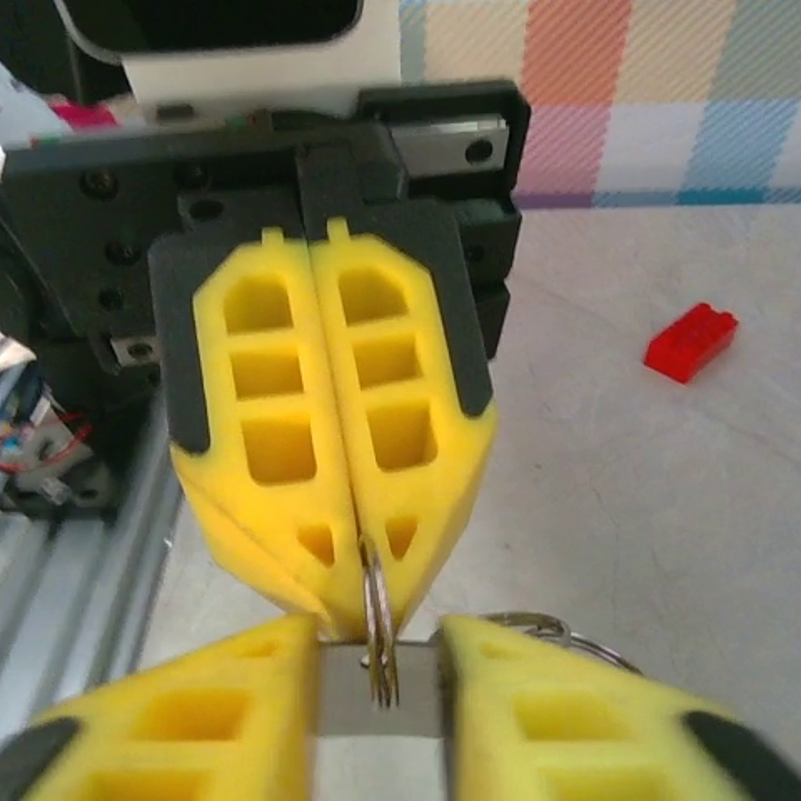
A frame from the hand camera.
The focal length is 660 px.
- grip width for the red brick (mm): 36
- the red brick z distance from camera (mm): 423
